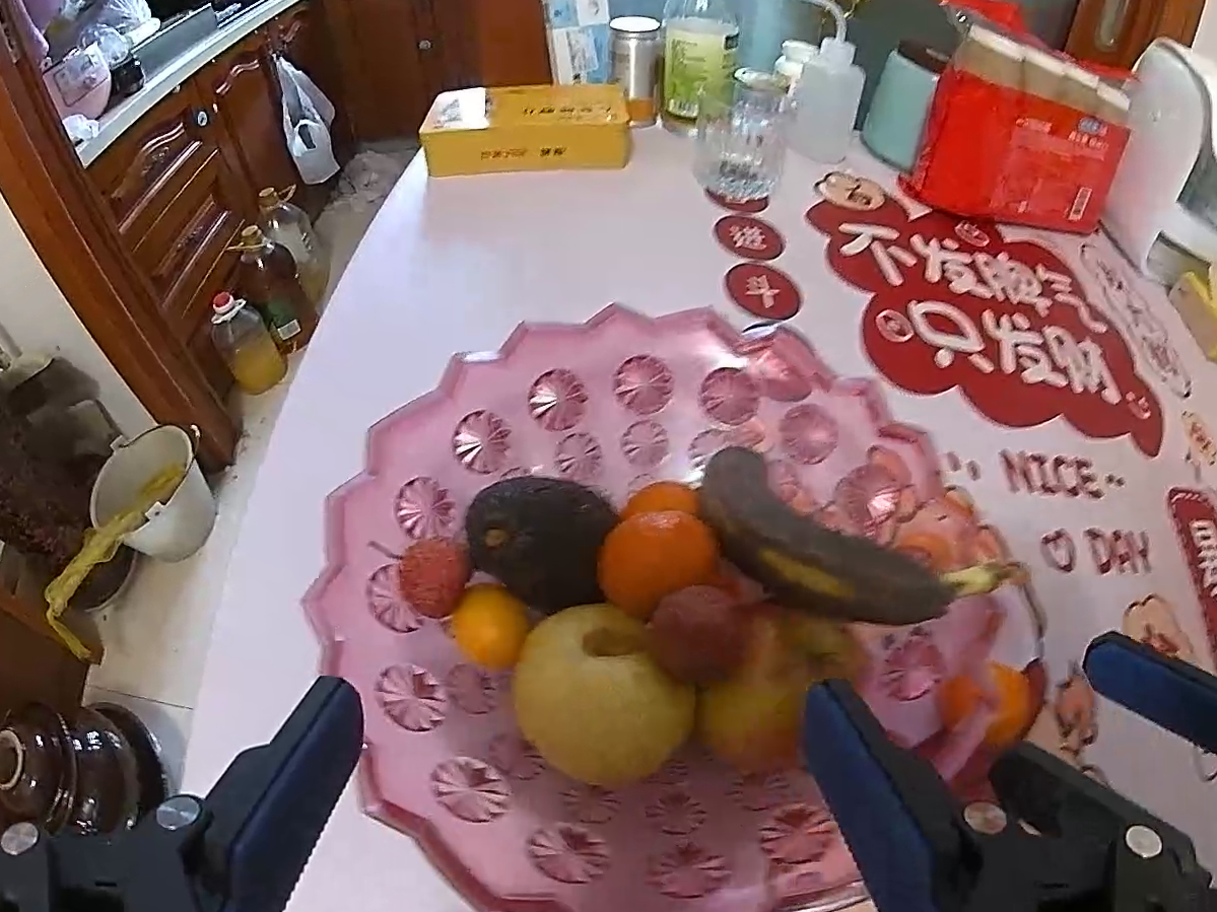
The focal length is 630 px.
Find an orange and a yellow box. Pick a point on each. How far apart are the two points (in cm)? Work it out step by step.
Orange: at (660, 552), depth ≈ 21.8 cm
Yellow box: at (479, 131), depth ≈ 45.7 cm
Difference across the image ≈ 36.2 cm
Depth difference = 45.7 - 21.8 = 23.9 cm
Distance = √(difference across the image² + depth difference²) = √(36.2² + 23.9²) = 43.4 cm
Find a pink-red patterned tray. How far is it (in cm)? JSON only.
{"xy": [699, 854], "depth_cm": 19.9}
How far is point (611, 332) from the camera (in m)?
0.294
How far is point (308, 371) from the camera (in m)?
0.374
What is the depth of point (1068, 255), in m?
0.458
